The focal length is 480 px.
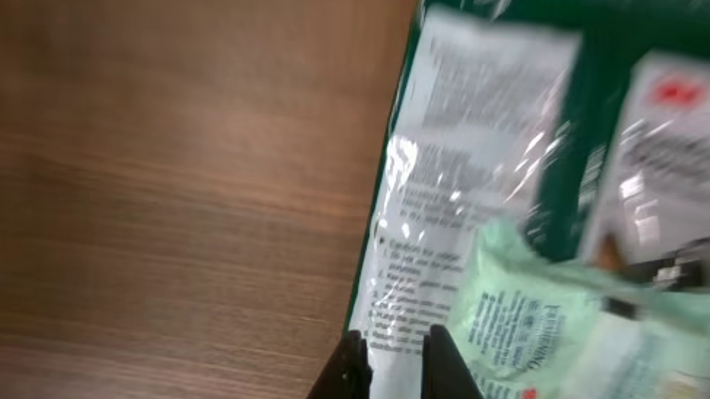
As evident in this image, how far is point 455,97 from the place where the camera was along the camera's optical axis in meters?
0.158

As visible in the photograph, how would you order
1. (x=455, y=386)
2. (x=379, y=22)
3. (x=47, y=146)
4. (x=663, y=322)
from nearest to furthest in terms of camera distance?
(x=455, y=386)
(x=663, y=322)
(x=379, y=22)
(x=47, y=146)

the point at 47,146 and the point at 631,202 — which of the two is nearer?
the point at 631,202

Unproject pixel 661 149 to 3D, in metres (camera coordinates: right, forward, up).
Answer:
(0.101, 0.147, 0.016)

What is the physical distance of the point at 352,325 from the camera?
16.5cm

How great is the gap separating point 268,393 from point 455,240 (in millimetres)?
94

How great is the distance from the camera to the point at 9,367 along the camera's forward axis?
0.205m

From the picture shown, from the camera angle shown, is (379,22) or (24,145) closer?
(379,22)

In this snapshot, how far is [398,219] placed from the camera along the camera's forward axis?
0.530 ft

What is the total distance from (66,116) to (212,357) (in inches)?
4.34

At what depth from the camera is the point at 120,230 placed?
0.632 ft

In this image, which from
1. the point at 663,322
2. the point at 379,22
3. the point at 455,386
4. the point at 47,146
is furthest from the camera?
the point at 47,146

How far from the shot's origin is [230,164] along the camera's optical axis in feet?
0.603

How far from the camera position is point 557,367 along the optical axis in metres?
0.139

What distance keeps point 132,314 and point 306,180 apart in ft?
0.287

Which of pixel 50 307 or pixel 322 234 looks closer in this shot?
pixel 322 234

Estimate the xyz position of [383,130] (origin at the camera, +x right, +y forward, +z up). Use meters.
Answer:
(0.011, 0.173, 0.025)

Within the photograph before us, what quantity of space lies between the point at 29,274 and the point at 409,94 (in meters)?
0.167

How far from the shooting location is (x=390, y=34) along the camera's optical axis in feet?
0.562

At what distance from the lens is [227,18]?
182 millimetres

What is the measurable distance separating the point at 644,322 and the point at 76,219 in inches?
8.14

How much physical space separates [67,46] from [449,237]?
0.165 metres

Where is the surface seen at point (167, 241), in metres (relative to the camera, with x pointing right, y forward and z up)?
(-0.072, 0.190, -0.016)
